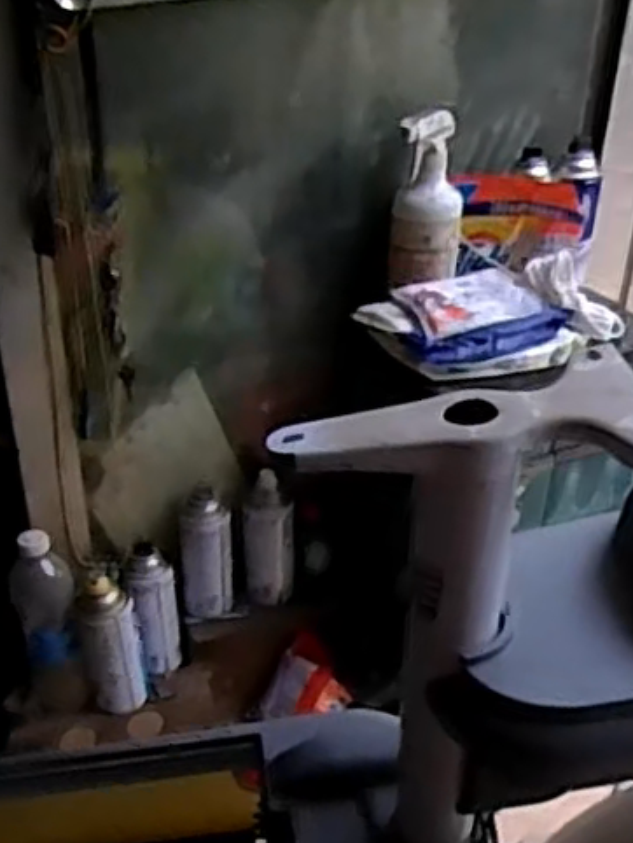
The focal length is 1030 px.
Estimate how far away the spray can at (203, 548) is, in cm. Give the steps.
Opposite edges: (203, 488), (210, 621)
Real size ≈ 15.2 cm
Apparent size = √((210 - 203)² + (621 - 488)²) = 133 px
Depth = focal length × real size / apparent size = 1030 × 15.2 / 133 = 117.7 cm
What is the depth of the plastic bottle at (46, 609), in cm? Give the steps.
Opposite edges: (36, 529), (51, 713)
Real size ≈ 20.0 cm
Apparent size = √((51 - 36)² + (713 - 529)²) = 185 px
Depth = focal length × real size / apparent size = 1030 × 20.0 / 185 = 111.4 cm
